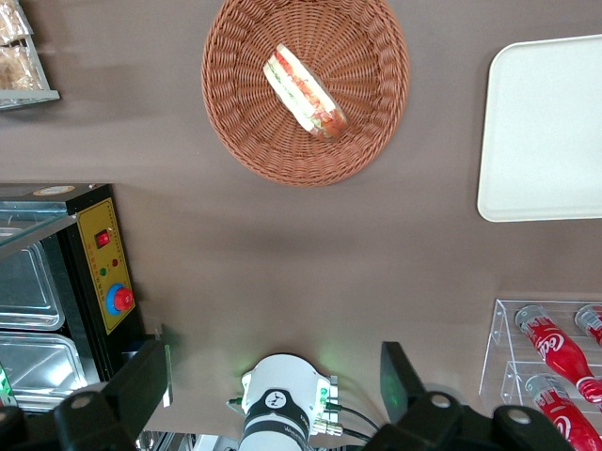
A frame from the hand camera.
Prompt: How long would a straight line from the basket at 254,141 to the tray at 546,131 be? I need it in cm.
Response: 44.4 cm

Prompt: Give me the range from the camera to the sandwich at 303,90. I need it in cm.
Response: 47.4 cm

Prompt: I need to know: is the basket at 254,141 over 130 cm from the camera? (yes/no)
Response: No

